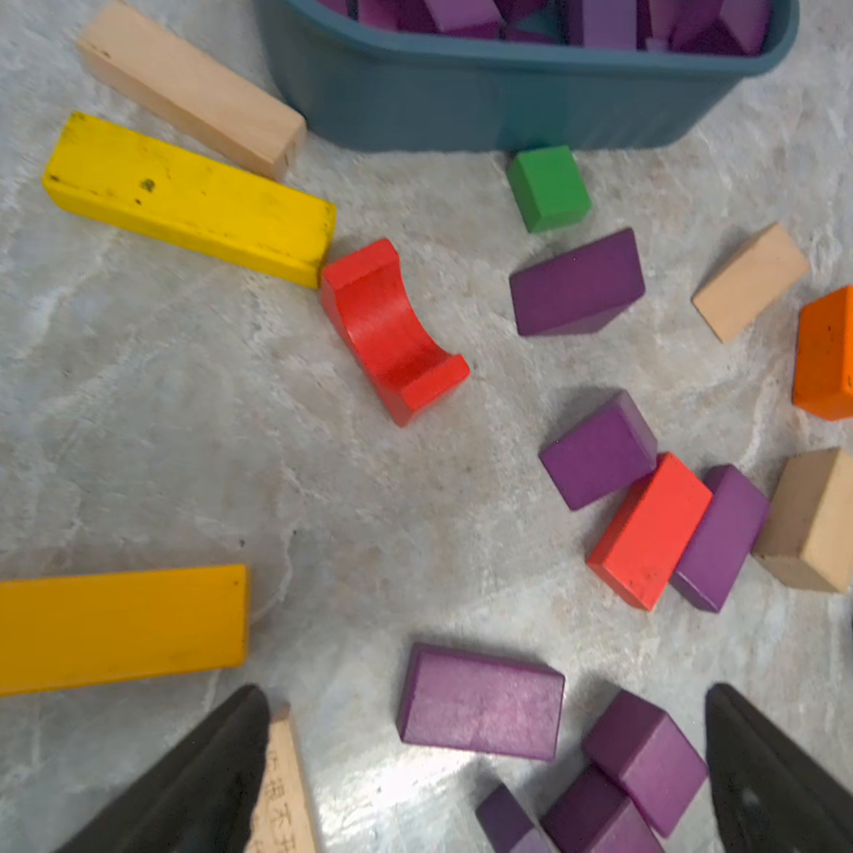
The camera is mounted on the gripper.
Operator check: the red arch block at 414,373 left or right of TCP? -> Looks like left.
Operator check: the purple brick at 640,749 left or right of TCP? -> Looks like right.
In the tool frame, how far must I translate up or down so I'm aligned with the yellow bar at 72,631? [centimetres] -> The TCP, moving up or down in the gripper's frame to center on the yellow bar at 72,631, needs to go 2.6 centimetres down.
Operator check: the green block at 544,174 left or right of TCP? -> Looks like right.
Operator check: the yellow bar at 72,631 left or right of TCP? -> Looks like left.
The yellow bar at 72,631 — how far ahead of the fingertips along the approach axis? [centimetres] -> About 3.9 centimetres.
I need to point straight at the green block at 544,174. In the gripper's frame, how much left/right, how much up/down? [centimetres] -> The gripper should go 2.5 centimetres right and 8.4 centimetres up.
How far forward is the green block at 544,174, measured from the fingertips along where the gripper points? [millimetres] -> 185 millimetres or so.
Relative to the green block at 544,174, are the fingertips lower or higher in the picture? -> The fingertips are lower in the picture.
